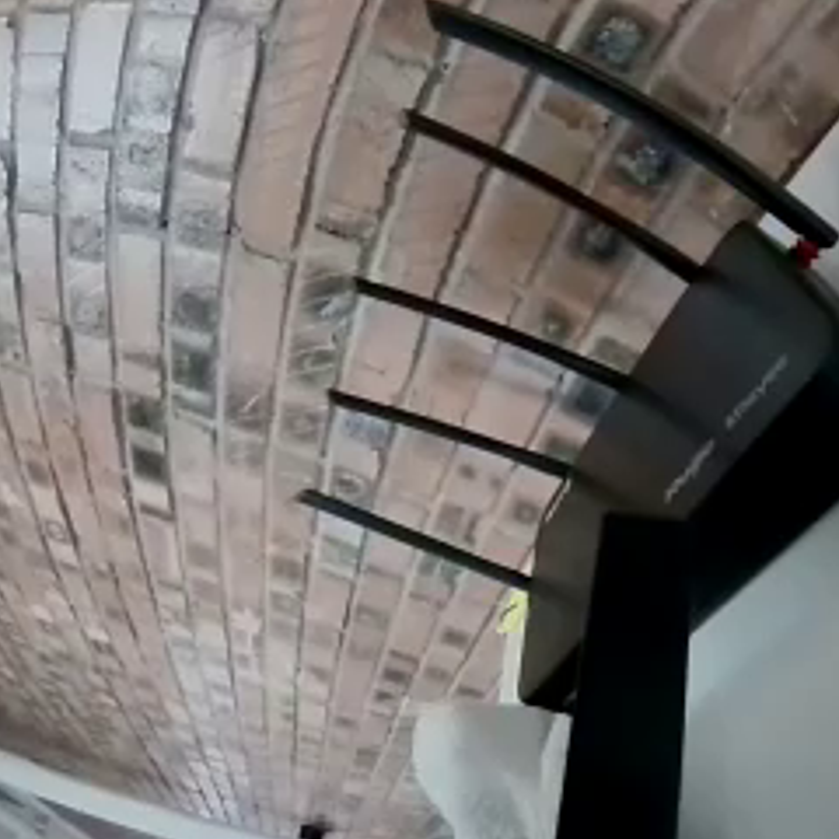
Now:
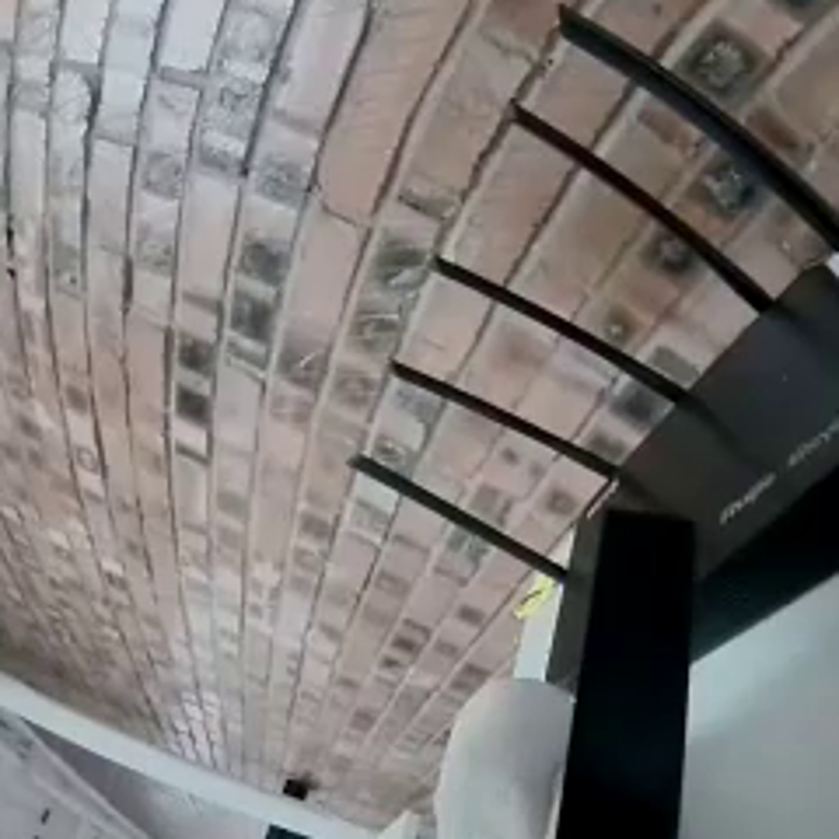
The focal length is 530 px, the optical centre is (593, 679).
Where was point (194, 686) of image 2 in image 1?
[195, 744]
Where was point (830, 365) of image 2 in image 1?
[762, 319]
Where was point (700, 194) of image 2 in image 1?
[617, 174]
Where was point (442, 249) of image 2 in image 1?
[367, 271]
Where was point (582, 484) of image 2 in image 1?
[540, 489]
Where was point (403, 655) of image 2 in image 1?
[395, 687]
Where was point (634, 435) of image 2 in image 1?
[584, 430]
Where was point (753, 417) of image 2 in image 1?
[691, 388]
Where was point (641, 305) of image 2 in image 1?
[575, 298]
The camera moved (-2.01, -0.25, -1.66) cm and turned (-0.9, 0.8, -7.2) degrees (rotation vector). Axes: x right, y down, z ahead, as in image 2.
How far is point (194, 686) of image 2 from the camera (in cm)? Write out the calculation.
In image 1: (195, 744)
Lens distortion: too large to triangulate
Depth by eye ≈ 113.6 cm
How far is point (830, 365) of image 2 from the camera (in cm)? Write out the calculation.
In image 1: (762, 319)
Lens distortion: too large to triangulate
Depth by eye ≈ 19.0 cm
